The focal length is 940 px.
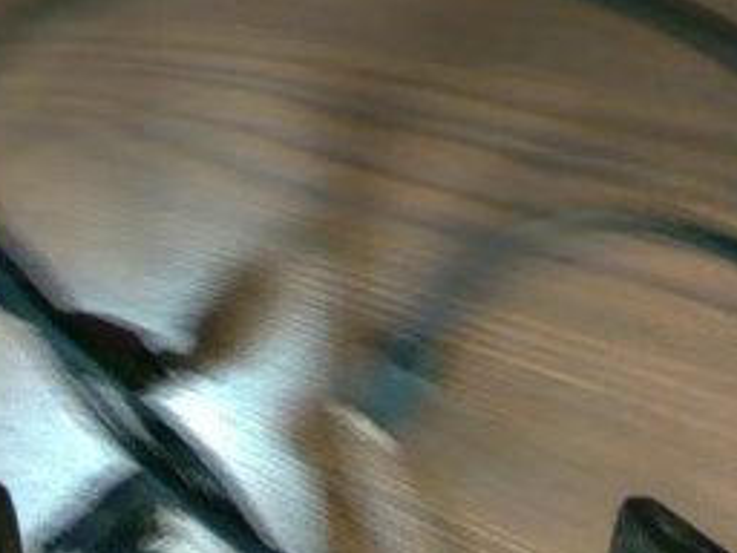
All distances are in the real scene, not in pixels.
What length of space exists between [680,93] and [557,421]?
74mm

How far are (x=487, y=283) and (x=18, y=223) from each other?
0.176 m

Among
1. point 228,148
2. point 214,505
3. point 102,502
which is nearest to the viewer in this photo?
point 228,148

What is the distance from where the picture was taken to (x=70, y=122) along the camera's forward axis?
0.286 meters

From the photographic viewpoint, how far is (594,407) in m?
0.201

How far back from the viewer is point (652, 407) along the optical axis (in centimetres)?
19.4

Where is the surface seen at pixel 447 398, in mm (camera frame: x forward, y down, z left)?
(221, 28, -18)

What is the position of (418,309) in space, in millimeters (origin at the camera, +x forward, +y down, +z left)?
(222, 7, -12)

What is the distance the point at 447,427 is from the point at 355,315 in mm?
35

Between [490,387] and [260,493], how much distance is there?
0.081 m

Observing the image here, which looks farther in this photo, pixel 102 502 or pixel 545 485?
pixel 102 502

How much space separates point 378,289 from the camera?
22.8 centimetres

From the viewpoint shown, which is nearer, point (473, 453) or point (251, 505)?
point (473, 453)

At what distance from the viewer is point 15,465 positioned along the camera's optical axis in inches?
12.93

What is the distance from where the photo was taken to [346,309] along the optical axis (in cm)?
23.4

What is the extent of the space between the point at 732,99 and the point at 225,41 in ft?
0.428

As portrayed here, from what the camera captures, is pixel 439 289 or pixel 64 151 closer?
pixel 439 289

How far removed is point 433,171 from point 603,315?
5.0cm

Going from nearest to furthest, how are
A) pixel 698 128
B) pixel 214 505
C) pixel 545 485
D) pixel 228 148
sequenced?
1. pixel 698 128
2. pixel 545 485
3. pixel 228 148
4. pixel 214 505

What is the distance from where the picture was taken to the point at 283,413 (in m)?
0.251

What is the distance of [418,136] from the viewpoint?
216 mm

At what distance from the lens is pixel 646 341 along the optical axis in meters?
0.192

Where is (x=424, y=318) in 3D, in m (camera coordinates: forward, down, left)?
(0.222, 0.009, -0.013)
